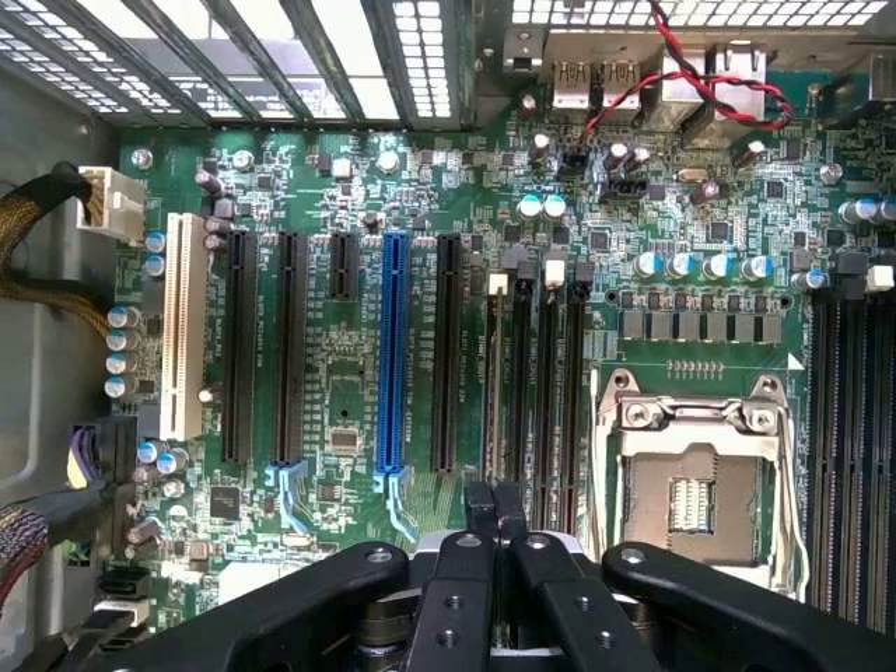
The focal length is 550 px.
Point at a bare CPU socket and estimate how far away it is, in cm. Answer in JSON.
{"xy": [693, 483], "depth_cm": 20.9}
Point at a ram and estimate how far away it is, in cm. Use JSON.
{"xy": [492, 377], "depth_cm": 21.3}
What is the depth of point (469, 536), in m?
0.116
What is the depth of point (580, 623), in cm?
7.9
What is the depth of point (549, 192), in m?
0.214
